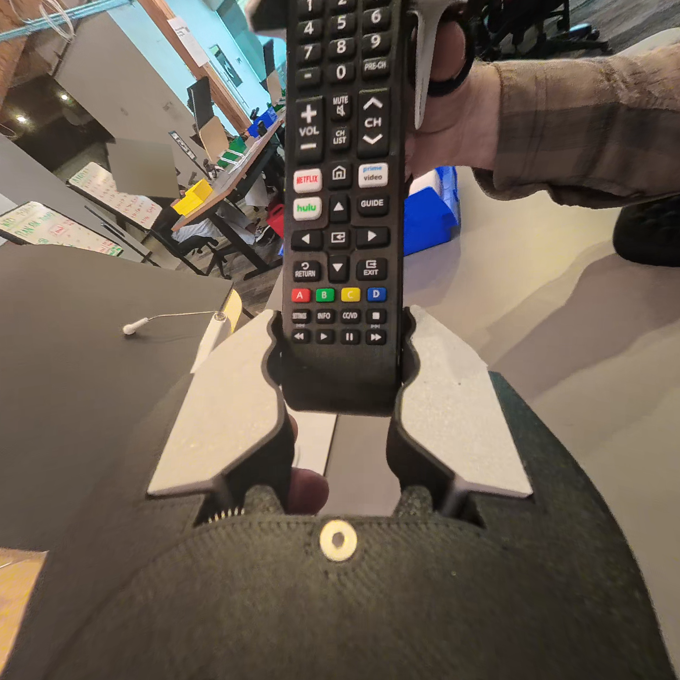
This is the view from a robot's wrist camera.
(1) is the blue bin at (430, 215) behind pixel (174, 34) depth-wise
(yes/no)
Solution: no
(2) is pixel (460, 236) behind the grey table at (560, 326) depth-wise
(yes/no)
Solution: yes
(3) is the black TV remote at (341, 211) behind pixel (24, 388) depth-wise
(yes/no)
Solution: no
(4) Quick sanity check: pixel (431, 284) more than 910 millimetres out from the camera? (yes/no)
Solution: no
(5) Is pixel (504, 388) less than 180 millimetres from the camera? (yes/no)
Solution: yes
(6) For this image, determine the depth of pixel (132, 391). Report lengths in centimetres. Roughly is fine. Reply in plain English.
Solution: Looking through the camera, pixel (132, 391) is about 27 centimetres away.
